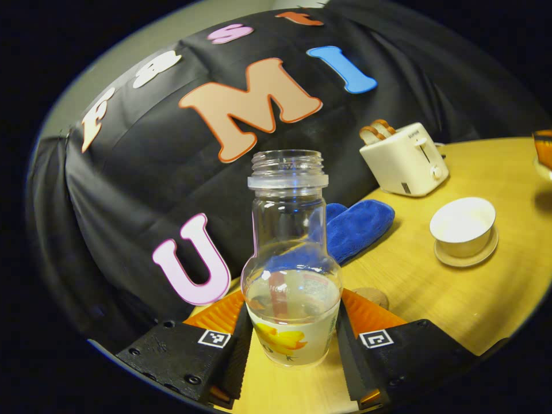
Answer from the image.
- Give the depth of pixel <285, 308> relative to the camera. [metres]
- about 0.082m
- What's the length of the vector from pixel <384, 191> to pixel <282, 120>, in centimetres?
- about 37.0cm
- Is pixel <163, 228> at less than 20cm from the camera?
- no
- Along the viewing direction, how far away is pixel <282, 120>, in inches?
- about 18.4in
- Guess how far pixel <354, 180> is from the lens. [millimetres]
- about 495mm
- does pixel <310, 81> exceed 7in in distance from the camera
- yes
